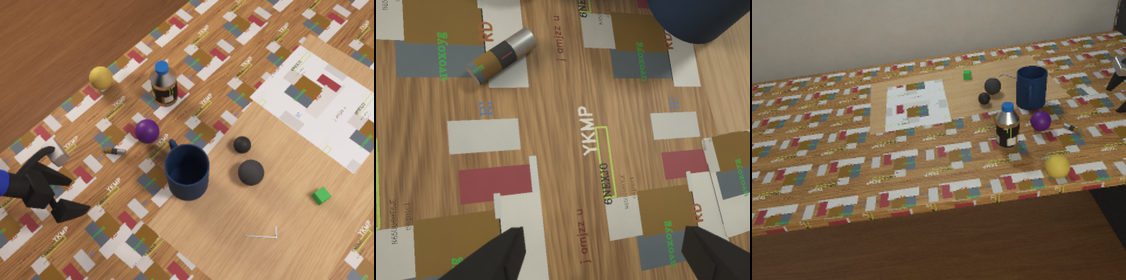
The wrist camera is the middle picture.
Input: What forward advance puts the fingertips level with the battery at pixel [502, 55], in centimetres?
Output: 7.3
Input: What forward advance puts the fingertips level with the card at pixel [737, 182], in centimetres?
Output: 9.0
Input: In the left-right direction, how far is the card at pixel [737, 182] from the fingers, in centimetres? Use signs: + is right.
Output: 12.6
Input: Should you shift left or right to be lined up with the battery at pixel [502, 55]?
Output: left
